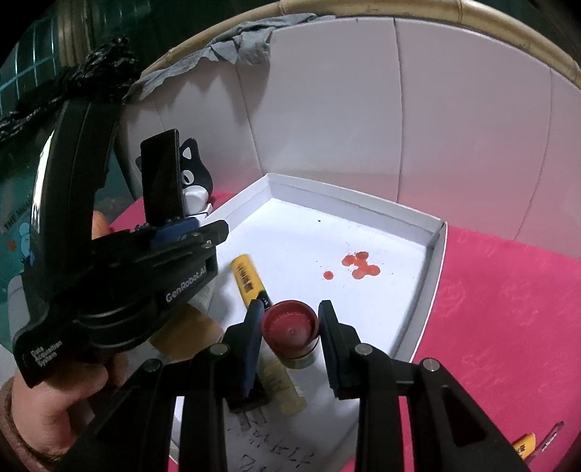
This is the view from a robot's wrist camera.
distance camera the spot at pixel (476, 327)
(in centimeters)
roughly 14.5 centimeters
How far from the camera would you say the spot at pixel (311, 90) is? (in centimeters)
roughly 22.1 centimeters
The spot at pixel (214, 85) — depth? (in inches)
roughly 10.1 inches
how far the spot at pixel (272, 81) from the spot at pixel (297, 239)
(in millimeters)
roughly 198 millimeters
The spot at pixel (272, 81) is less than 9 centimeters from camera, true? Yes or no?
no
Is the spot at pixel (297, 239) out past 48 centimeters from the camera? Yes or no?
no
